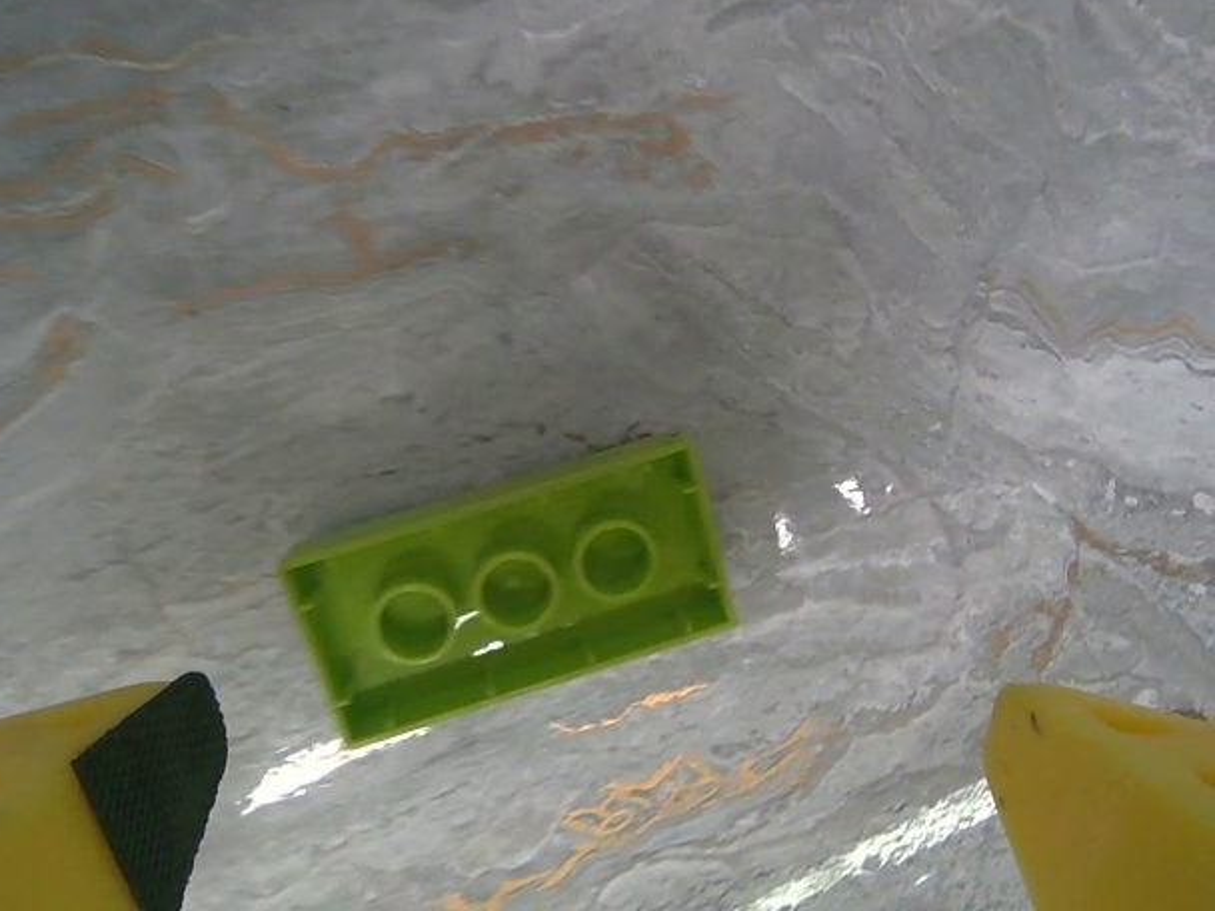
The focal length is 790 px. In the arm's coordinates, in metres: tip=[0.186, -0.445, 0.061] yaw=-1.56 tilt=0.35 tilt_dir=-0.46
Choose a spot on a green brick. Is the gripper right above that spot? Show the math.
Green brick: at (498, 592)
Spot straight below the gripper: (564, 632)
Gap right in the picture ≈ -0.010 m
Gap up in the picture ≈ 0.006 m
Picture right, in the arm's axes = (cos(yaw), sin(yaw)) = (cos(-1.56), sin(-1.56)) = (0.011, -1.000)
Picture up, in the arm's axes = (-sin(yaw), cos(yaw)) = (1.000, 0.011)
Move = gap right × picture right + gap up × picture up = -0.010 × (0.011, -1.000) + 0.006 × (1.000, 0.011) = (0.006, 0.010) m
Target = tip + move = (0.186, -0.445) + (0.006, 0.010) = (0.192, -0.435) m
Length of the move = √(0.006² + 0.010²) = 0.012 m
Lined up (within 0.02 m)? 0.012 < 0.02, so yes
